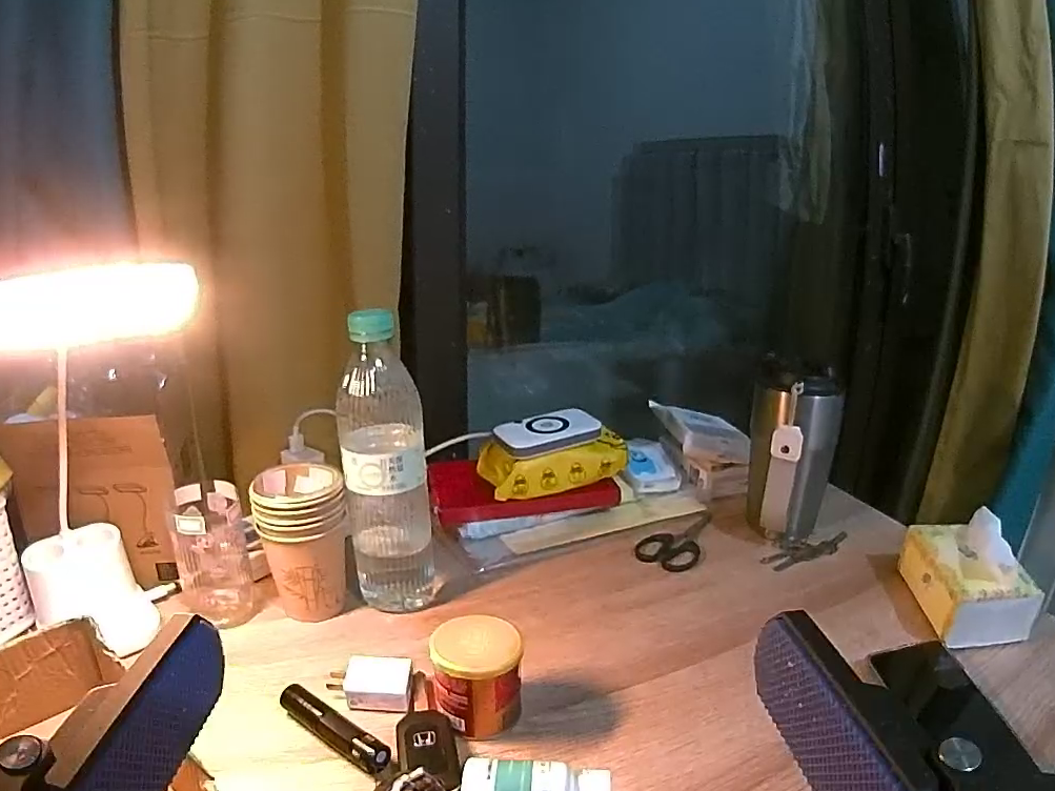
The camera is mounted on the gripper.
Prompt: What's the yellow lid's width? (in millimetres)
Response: 55

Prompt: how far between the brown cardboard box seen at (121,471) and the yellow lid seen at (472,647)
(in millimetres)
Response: 325

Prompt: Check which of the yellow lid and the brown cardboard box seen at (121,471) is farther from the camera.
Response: brown cardboard box

